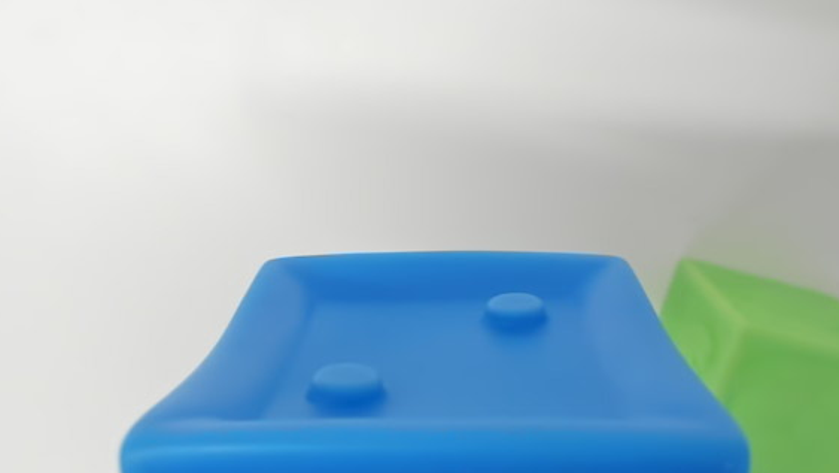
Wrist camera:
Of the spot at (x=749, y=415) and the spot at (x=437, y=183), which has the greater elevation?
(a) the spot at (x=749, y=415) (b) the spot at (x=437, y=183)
a
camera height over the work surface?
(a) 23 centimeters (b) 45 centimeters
a
